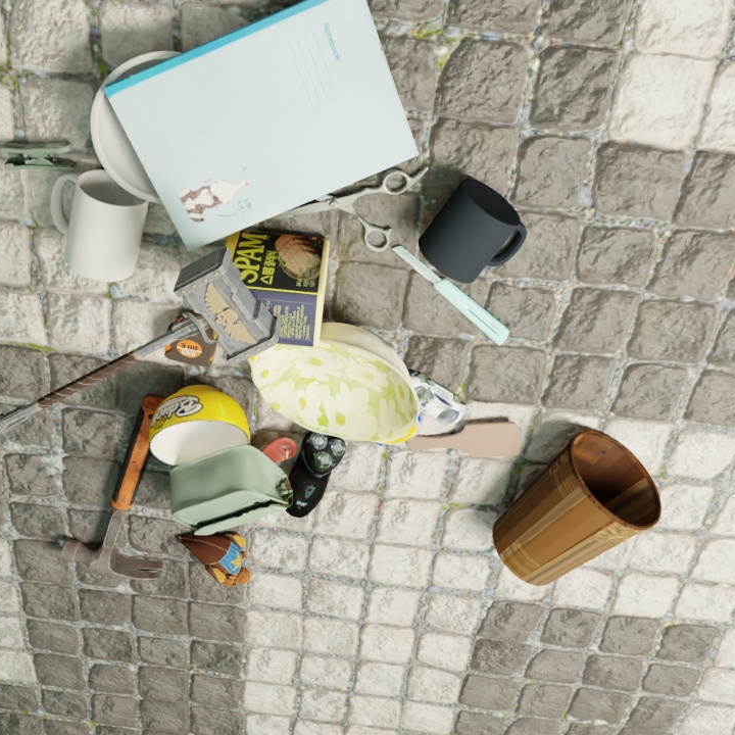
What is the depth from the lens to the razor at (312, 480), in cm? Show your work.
Edge pixels: (329, 436), (295, 517)
True size across the view ≈ 10.8 cm
Apparent size = sqrt((329 - 295)^2 + (517 - 436)^2) = 88 px
Focal length ≈ 940 px
Distance from the camera = focal length * true size / apparent size = 940 * 10.8 / 88 = 115.4 cm
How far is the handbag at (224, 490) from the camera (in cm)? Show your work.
Edge pixels: (172, 517), (288, 477)
True size across the view ≈ 14.7 cm
Apparent size = sqrt((288 - 172)^2 + (517 - 477)^2) = 123 px
Distance from the camera = focal length * true size / apparent size = 940 * 14.7 / 123 = 112.3 cm
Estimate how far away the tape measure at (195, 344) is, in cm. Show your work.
Edge pixels: (166, 345), (213, 360)
True size across the view ≈ 5.6 cm
Apparent size = sqrt((213 - 166)^2 + (360 - 345)^2) = 49 px
Distance from the camera = focal length * true size / apparent size = 940 * 5.6 / 49 = 107.4 cm
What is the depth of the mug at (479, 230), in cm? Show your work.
Edge pixels: (503, 197), (444, 276)
True size across the view ≈ 10.0 cm
Apparent size = sqrt((503 - 444)^2 + (276 - 197)^2) = 99 px
Distance from the camera = focal length * true size / apparent size = 940 * 10.0 / 99 = 94.9 cm
